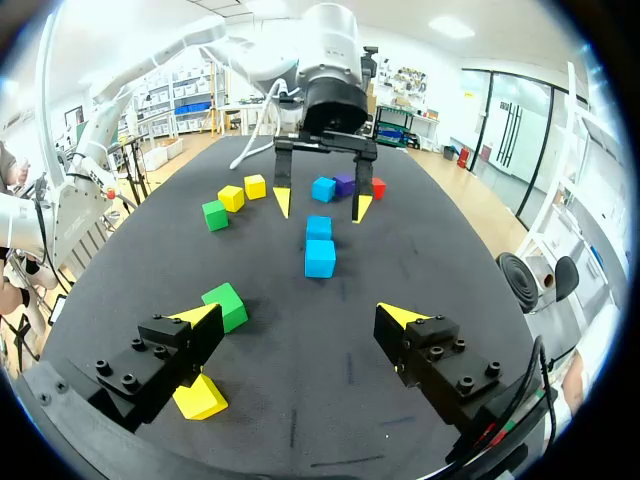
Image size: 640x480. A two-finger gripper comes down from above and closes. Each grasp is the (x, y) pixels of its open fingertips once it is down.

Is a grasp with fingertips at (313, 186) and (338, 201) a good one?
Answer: Yes

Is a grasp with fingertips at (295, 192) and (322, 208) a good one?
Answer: No

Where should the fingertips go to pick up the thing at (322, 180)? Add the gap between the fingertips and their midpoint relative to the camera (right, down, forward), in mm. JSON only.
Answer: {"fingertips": [[310, 189], [337, 198]], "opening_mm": 52, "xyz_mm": [31, -68, 365]}

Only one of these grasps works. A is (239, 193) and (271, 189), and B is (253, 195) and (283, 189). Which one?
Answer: A

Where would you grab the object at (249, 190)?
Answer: [[240, 193], [269, 188]]

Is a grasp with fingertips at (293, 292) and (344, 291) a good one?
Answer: No

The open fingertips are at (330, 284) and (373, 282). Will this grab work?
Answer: No

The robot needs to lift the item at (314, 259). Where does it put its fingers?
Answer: [[295, 262], [341, 264]]

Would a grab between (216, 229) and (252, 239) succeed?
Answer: No

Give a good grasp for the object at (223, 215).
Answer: [[199, 225], [232, 214]]

